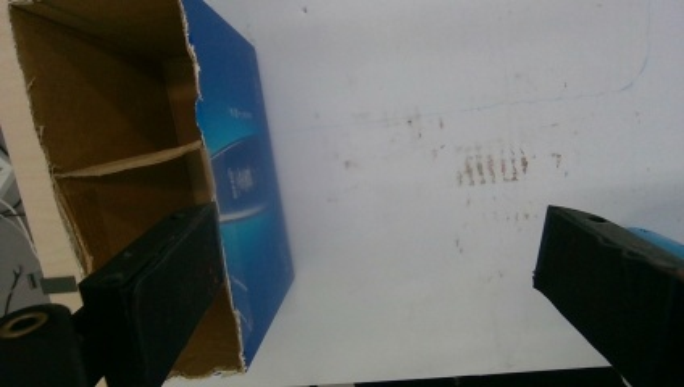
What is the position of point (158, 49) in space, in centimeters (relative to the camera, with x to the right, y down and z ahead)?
(-16.4, -13.0, 31.1)

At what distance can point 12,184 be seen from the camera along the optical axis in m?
1.10

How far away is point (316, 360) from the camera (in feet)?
1.33

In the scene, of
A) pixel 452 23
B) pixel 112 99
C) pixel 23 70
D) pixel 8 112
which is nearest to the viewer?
pixel 23 70

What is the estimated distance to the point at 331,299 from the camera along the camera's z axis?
15.41 inches

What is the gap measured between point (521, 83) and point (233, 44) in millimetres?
270

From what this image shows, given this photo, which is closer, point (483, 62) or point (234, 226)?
point (234, 226)

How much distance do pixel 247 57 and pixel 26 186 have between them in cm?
32.1

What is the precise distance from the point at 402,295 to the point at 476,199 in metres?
0.13

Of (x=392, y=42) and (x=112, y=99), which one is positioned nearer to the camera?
(x=112, y=99)

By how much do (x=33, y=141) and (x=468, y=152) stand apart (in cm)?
48.2

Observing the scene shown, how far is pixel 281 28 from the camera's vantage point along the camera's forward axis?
1.128 feet

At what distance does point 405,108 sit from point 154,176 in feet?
0.80

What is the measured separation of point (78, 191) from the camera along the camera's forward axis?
0.23 meters

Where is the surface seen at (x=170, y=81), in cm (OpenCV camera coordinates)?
(-17.3, -11.3, 35.0)

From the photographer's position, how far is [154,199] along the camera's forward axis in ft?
1.00

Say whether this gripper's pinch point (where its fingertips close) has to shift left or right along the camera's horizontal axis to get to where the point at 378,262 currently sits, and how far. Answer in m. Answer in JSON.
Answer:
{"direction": "right", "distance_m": 0.029}

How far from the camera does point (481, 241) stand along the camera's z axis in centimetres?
37.1

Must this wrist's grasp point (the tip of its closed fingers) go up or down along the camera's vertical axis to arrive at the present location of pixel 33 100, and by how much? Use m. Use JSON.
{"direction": "up", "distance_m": 0.062}

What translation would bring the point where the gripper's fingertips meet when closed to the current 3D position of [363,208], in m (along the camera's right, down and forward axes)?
(0.013, 0.008, 0.258)

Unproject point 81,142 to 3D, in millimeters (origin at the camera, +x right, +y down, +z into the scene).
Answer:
(-177, -35, 236)

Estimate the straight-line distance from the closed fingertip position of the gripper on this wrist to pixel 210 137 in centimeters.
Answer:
13.8

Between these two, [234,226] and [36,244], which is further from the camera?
[36,244]

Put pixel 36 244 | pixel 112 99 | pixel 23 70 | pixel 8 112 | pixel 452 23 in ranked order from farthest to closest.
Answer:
pixel 36 244
pixel 8 112
pixel 452 23
pixel 112 99
pixel 23 70

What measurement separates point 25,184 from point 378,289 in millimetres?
430

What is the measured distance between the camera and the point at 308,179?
14.53 inches

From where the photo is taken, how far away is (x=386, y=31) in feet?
1.11
